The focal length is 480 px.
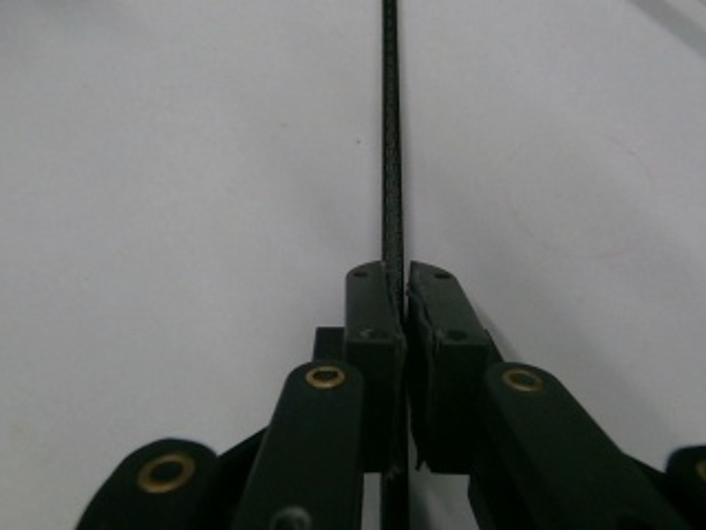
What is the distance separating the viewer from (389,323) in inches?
3.04

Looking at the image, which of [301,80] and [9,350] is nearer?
[9,350]

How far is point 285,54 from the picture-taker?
0.484 ft

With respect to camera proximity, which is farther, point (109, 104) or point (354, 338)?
point (109, 104)

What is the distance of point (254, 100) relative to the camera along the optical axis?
0.464 ft

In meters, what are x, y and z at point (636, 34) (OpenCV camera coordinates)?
(0.086, -0.070, 0.145)

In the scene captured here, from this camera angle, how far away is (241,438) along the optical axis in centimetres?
10.6

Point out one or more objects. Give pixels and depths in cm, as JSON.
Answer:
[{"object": "thin black chopstick", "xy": [389, 133], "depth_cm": 13.4}]

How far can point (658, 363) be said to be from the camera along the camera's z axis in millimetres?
109

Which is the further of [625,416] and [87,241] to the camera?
[87,241]

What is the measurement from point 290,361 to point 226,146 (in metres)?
0.064

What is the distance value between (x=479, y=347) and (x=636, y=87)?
112 millimetres

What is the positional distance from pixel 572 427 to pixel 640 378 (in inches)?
2.48

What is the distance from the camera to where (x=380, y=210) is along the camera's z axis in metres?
0.126

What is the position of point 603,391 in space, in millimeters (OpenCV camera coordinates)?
(56, 28, 107)

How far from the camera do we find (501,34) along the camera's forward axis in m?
0.147

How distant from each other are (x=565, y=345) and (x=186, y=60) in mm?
136

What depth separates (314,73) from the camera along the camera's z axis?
14.4 centimetres
